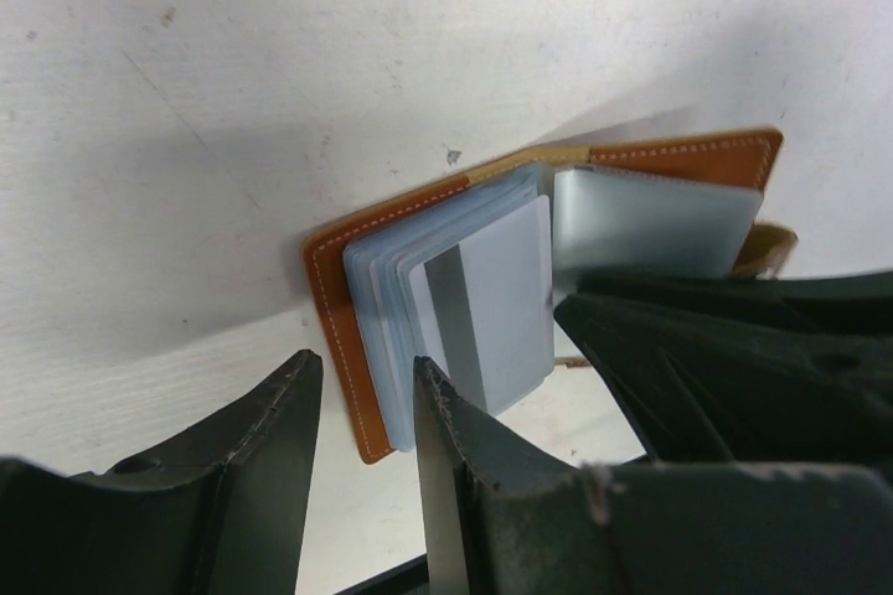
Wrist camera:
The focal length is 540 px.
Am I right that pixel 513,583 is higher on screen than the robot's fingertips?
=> no
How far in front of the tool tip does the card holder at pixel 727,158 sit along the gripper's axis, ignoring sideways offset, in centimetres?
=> about 6.6 centimetres
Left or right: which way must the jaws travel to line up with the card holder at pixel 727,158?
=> right
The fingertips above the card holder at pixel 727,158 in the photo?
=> no
